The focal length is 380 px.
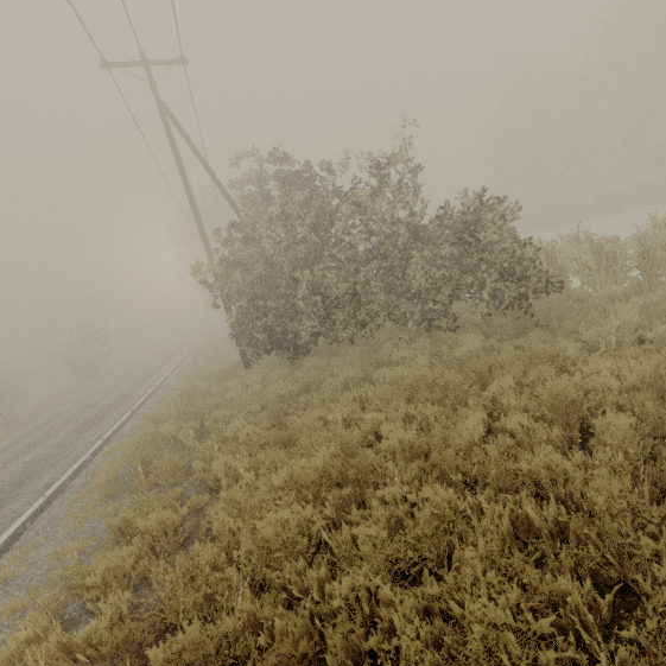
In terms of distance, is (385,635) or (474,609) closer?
(474,609)

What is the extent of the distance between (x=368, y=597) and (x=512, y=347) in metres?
5.79

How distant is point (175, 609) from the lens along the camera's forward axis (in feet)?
12.3

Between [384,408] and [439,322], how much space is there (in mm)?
4505

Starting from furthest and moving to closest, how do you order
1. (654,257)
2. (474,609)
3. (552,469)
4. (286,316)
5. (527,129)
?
1. (527,129)
2. (286,316)
3. (654,257)
4. (552,469)
5. (474,609)

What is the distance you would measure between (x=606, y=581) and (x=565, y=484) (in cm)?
92

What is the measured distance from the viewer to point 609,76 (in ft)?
106

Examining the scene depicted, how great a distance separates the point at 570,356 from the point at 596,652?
184 inches

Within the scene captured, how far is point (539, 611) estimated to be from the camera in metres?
2.53

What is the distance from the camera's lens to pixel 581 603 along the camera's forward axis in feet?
7.81

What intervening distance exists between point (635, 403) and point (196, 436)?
29.2 ft

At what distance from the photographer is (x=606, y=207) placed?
98.5ft

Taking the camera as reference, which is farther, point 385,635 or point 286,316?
point 286,316

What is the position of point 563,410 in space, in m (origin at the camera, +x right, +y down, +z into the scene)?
(2.86, 0.96, 4.54)

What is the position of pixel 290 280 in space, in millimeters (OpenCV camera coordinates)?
(-1151, -1425, 10601)

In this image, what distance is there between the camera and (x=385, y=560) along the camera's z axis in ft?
11.3

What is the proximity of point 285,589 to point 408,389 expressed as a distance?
4341 mm

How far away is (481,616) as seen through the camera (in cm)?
230

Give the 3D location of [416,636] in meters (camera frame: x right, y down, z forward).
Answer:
(0.61, 2.20, 2.64)

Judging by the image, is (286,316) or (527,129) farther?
(527,129)

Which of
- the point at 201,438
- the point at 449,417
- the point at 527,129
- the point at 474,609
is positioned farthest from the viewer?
the point at 527,129
